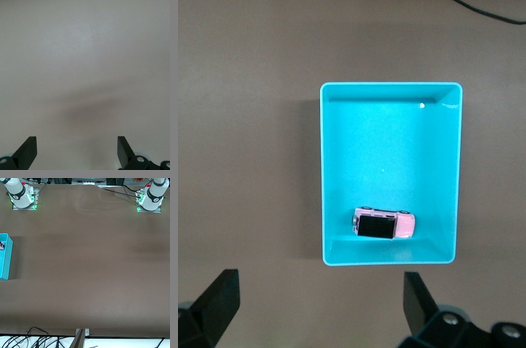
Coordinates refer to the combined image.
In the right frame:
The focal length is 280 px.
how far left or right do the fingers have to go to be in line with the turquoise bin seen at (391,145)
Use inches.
right: 5 in
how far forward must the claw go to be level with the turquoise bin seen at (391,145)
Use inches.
17 in
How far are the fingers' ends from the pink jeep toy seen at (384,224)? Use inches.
16 in
